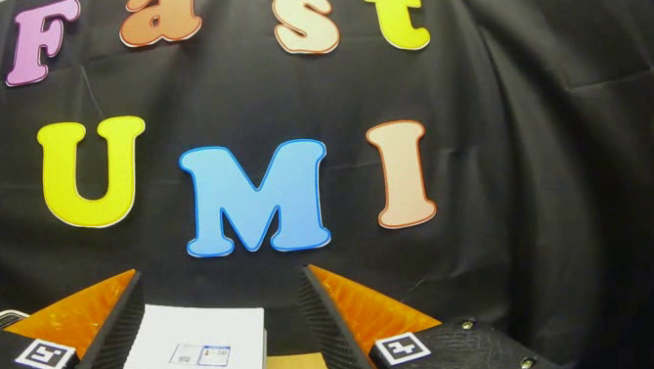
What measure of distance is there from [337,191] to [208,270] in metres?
0.370

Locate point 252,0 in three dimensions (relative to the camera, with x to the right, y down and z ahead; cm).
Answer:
(-15.8, -54.4, 67.5)

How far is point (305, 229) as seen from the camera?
0.736m

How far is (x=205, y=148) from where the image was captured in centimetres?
66.2

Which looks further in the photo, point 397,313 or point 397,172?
point 397,172

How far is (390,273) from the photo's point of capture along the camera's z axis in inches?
30.74

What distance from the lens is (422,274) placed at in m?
0.797

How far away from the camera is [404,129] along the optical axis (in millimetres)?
786

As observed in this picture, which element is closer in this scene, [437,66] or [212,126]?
[212,126]

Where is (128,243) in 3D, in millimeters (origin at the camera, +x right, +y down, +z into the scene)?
(-445, 173, 613)

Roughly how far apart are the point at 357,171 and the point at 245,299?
436 mm

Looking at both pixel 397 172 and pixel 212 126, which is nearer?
pixel 212 126

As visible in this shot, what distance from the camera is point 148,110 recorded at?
0.607 metres

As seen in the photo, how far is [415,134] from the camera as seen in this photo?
2.602 ft

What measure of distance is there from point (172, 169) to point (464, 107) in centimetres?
79.9

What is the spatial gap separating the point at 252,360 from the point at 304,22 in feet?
2.766

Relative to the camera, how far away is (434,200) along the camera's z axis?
802mm
